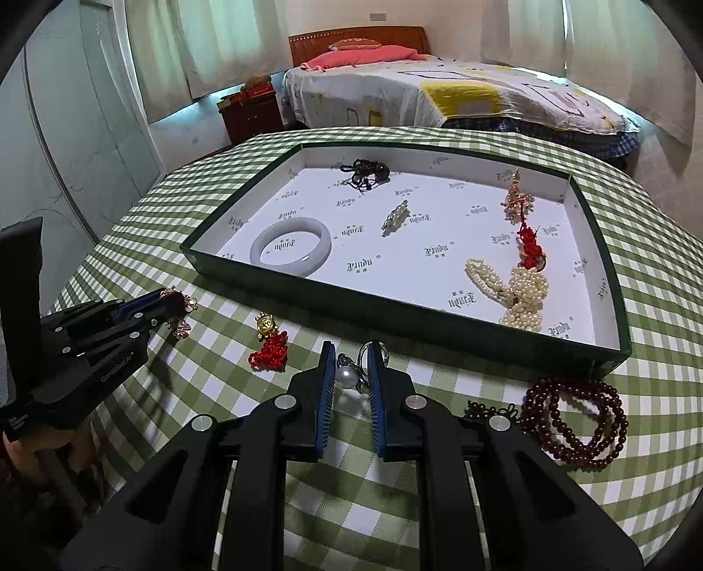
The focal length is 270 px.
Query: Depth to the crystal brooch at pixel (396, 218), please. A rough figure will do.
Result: 22 cm
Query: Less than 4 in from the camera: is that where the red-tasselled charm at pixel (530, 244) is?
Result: no
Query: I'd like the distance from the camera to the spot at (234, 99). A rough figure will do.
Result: 160 cm
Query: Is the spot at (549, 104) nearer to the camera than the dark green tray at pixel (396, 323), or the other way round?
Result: the dark green tray at pixel (396, 323)
